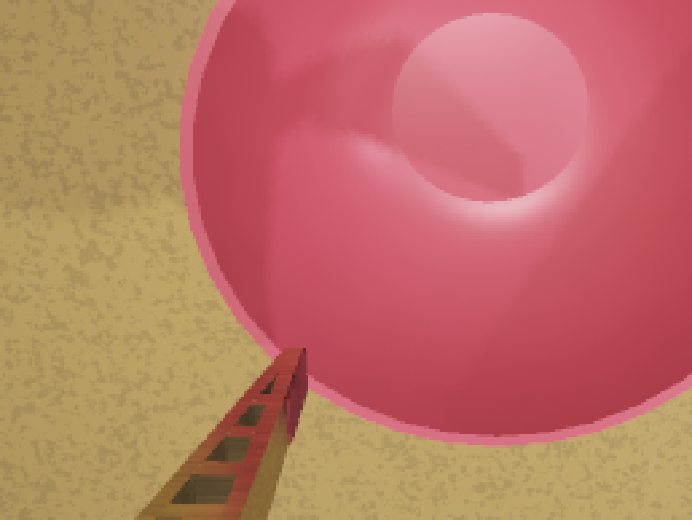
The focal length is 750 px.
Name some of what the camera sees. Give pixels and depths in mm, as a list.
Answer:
- bowl [505,138]: 209 mm

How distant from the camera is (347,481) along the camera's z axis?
0.277 metres

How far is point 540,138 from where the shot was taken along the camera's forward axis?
20.8 centimetres

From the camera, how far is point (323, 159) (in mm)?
209

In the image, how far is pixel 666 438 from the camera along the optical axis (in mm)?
255

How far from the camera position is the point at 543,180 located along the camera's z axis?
21.4cm
